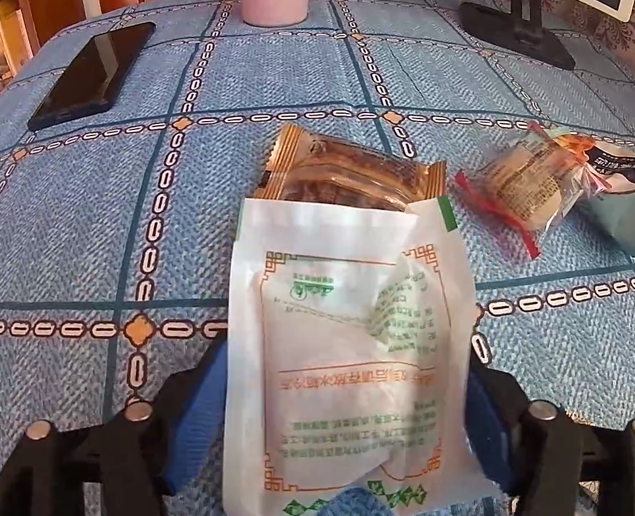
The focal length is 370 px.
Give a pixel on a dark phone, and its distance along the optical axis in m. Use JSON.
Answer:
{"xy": [91, 74], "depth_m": 0.233}

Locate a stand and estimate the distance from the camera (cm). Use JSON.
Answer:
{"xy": [518, 32], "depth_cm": 30.0}

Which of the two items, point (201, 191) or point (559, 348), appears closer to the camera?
point (559, 348)

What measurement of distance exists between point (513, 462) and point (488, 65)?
31.8 centimetres

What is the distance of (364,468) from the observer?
93 mm

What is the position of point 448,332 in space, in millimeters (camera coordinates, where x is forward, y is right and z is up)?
(109, 40, -23)

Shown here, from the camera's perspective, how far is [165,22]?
0.311 metres

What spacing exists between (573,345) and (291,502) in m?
0.125

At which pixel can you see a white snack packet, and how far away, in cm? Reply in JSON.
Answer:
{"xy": [342, 362], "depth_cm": 10.6}

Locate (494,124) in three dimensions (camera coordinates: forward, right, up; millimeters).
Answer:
(213, 116, 87)

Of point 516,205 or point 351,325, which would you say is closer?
point 351,325

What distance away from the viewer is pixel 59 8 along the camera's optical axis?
562 mm

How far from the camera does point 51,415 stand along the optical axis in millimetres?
104

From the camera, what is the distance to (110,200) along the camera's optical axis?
0.164 m

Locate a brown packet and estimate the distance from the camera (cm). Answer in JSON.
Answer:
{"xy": [354, 177], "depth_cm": 15.1}

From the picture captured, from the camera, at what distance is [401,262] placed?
0.404 ft

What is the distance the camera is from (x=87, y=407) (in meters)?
0.108

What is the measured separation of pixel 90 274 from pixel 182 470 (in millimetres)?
105

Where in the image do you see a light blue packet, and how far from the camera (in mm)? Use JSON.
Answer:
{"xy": [632, 204], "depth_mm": 133}

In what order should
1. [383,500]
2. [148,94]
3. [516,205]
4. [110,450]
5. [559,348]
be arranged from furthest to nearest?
[148,94]
[516,205]
[559,348]
[383,500]
[110,450]

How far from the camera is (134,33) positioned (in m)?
0.280

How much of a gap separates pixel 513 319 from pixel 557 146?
90 mm
